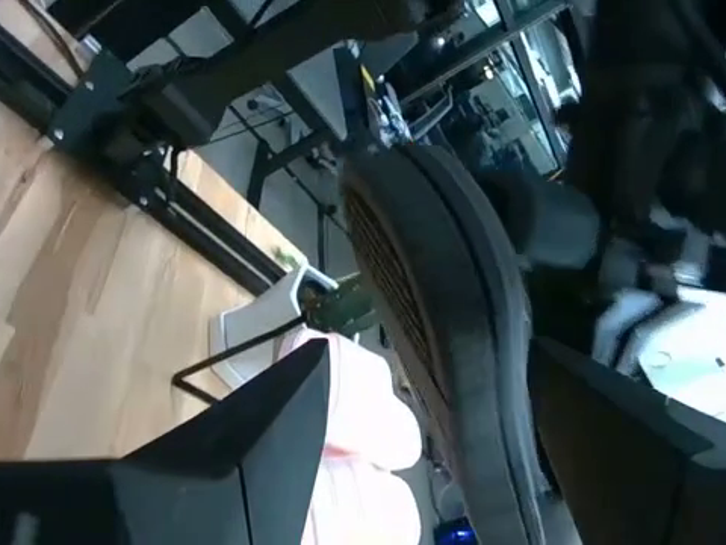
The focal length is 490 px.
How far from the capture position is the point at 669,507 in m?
0.059

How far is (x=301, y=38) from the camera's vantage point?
1.463 ft

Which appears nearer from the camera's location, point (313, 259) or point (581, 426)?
point (581, 426)

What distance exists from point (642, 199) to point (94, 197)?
550 millimetres

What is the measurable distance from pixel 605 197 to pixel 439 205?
0.112 m

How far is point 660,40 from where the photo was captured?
19.9 cm

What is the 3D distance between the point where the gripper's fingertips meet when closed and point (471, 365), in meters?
0.042

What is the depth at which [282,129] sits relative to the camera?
3.407 meters

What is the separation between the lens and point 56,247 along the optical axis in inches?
19.24

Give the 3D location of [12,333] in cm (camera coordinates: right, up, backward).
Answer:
(-28.8, -5.0, -41.6)

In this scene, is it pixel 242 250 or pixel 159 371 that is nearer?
pixel 159 371

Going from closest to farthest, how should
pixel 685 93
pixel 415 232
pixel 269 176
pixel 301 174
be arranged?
pixel 415 232 → pixel 685 93 → pixel 269 176 → pixel 301 174

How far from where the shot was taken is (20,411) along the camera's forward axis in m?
0.394

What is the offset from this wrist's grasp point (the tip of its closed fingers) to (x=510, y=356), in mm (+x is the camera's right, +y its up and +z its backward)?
(28, -6, -36)

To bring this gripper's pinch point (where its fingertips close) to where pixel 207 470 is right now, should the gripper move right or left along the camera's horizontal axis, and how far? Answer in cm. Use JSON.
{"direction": "left", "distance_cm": 3.4}

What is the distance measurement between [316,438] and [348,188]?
92 millimetres

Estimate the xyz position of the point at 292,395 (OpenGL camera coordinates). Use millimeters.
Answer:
(-11, -19, -76)

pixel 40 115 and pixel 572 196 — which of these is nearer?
pixel 572 196

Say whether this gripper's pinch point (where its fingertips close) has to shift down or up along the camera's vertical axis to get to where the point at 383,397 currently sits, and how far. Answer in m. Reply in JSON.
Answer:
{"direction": "down", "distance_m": 0.100}

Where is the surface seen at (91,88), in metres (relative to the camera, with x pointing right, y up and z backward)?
(-0.315, 0.214, -0.585)

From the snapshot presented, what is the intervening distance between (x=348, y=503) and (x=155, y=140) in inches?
16.96

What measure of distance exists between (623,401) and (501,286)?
68mm

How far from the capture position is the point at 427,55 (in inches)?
151.07

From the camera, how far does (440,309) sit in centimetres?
14.0

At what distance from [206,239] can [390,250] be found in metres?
0.580

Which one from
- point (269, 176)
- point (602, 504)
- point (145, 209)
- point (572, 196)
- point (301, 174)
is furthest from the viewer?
point (301, 174)

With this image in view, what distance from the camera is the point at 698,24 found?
193 millimetres
